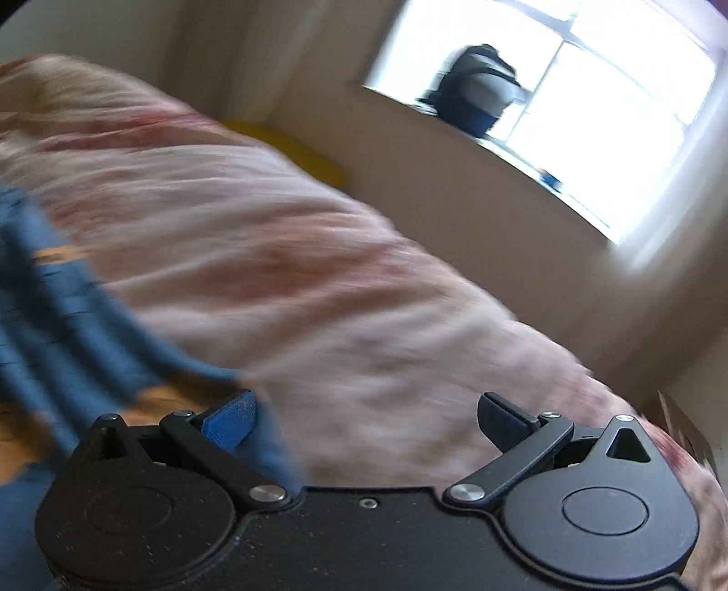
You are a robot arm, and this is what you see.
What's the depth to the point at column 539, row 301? Approximately 1.41 m.
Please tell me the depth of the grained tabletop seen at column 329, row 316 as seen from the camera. I'd need a view that shows the grained tabletop, and this one doesn't.
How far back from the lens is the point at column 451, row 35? Close to 1.48 m.
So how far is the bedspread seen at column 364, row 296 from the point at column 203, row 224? Approximately 0.12 m.
